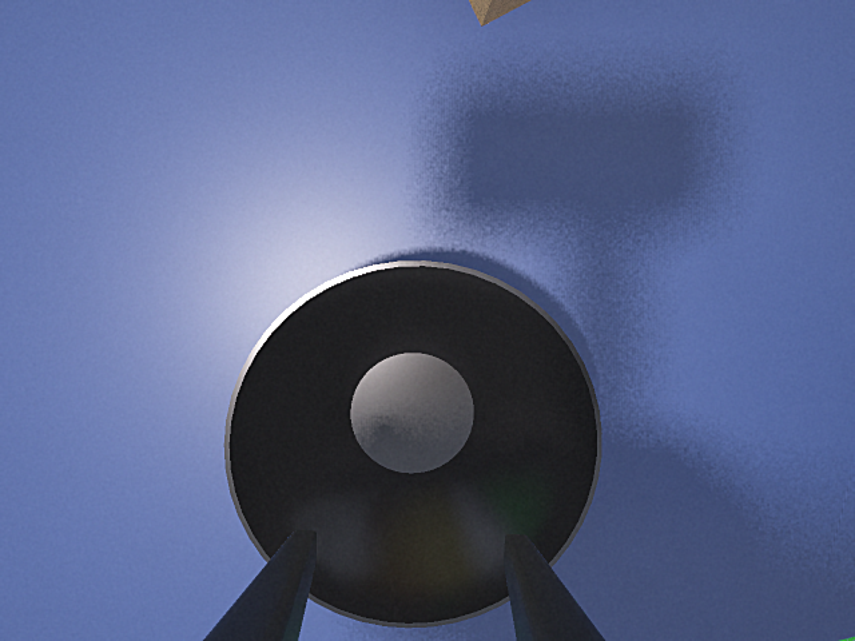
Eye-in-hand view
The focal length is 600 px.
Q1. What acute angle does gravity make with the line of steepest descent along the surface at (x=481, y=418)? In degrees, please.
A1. 44

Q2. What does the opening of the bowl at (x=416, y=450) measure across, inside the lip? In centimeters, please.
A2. 11.2

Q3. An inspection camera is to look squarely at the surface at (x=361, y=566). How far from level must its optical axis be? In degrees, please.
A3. 36

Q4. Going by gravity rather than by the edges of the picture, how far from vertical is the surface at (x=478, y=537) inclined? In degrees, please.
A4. 38

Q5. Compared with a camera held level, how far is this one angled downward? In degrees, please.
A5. 83

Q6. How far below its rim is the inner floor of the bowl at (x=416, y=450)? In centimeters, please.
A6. 4.3

